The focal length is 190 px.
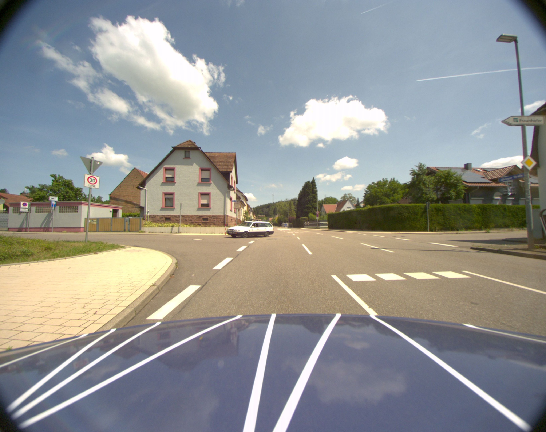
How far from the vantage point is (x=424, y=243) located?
12.4 metres

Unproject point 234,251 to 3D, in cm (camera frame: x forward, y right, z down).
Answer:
(948, -194, 164)

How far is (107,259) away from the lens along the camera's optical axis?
7274 mm

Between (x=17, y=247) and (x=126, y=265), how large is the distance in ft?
13.7

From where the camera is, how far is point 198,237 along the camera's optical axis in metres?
16.6

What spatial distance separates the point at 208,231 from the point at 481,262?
19.9 meters

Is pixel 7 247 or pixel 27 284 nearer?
pixel 27 284

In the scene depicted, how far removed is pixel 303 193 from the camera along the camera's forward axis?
2243 inches

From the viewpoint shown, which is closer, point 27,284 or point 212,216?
point 27,284

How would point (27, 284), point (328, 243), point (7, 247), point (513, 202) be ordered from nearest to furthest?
1. point (27, 284)
2. point (7, 247)
3. point (328, 243)
4. point (513, 202)

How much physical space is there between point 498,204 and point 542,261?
26.8 metres

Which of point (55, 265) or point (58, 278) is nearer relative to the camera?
point (58, 278)

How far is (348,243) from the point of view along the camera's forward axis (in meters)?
13.3

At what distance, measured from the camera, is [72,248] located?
8.31 metres

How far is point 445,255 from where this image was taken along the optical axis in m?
8.29

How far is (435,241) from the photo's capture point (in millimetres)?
14074

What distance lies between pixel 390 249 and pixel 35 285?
13024mm

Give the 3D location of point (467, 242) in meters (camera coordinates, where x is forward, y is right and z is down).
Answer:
(13.37, 13.46, 1.68)

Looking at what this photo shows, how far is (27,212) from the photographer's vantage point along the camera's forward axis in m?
20.5

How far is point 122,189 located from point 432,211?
141 feet

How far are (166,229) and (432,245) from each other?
2280 cm

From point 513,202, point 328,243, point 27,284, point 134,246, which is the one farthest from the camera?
point 513,202

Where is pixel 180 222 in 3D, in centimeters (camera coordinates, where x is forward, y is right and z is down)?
(2107, -1031, 50)
